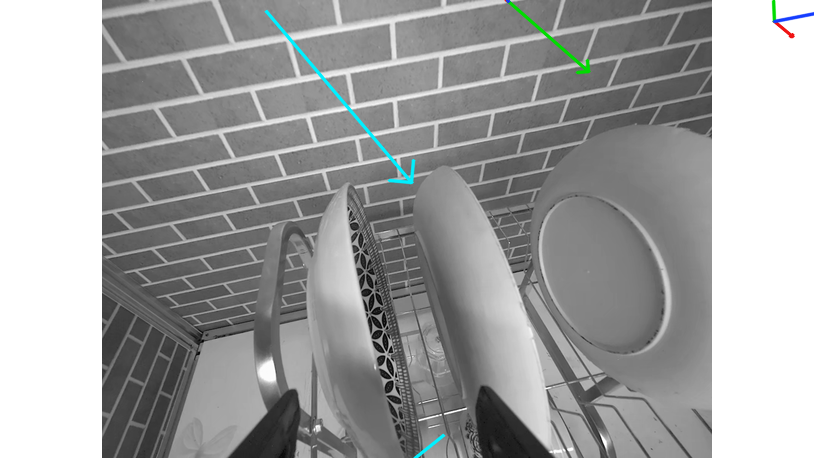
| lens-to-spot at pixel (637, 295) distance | 18.8 cm |
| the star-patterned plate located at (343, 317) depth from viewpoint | 11.1 cm |
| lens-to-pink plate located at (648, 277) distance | 17.9 cm |
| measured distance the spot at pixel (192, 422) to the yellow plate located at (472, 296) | 65.5 cm |
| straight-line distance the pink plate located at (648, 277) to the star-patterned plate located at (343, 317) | 19.7 cm |
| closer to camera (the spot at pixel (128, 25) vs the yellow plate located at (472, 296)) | the yellow plate located at (472, 296) |
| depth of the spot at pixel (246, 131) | 35.2 cm |
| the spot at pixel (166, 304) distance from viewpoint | 51.9 cm |
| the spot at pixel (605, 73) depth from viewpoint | 43.7 cm |
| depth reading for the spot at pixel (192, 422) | 45.0 cm |
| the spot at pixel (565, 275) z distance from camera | 23.6 cm |
